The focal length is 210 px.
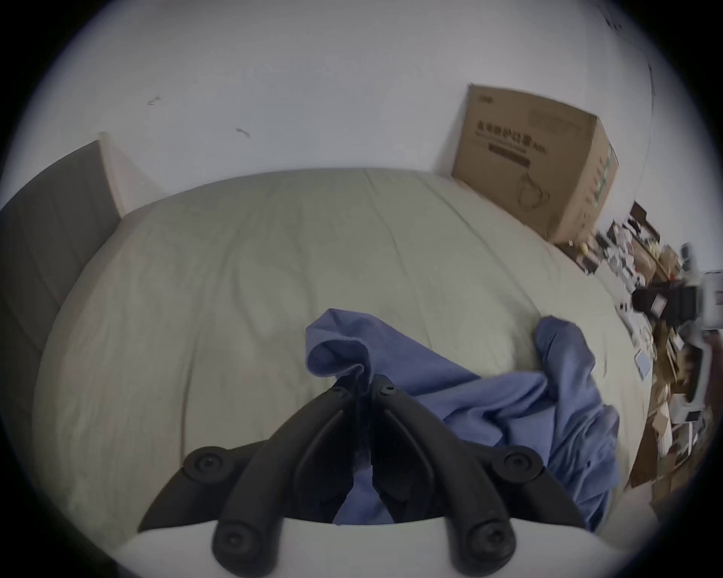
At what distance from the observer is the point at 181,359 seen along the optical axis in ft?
0.573

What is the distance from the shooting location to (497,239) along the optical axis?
0.449m

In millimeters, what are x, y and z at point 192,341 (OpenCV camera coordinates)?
(-196, 60, 193)

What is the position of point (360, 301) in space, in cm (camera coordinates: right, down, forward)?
(-0.2, 1.5, 26.4)

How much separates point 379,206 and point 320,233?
184 mm

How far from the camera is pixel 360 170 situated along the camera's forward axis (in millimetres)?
714

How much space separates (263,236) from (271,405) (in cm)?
28.9

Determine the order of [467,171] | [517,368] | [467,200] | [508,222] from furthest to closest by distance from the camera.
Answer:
1. [467,171]
2. [467,200]
3. [508,222]
4. [517,368]

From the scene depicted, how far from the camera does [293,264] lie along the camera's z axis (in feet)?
0.992

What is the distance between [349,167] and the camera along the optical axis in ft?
2.509

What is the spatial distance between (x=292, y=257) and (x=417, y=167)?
2.701ft

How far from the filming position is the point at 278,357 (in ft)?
0.655

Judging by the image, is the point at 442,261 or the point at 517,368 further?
the point at 442,261

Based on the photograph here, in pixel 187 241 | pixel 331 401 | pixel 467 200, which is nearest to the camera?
pixel 331 401

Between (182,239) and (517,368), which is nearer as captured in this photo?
(517,368)

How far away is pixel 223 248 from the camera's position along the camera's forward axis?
1.042ft

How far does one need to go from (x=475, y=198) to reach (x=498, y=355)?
2.179 feet

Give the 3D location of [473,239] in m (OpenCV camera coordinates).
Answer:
(0.247, -0.111, 0.423)

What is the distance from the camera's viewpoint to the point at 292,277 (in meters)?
0.283

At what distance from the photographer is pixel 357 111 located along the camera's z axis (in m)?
0.611

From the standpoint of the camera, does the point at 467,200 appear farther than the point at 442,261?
Yes

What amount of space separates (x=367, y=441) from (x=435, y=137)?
106.6 cm

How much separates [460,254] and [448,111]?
2.673ft
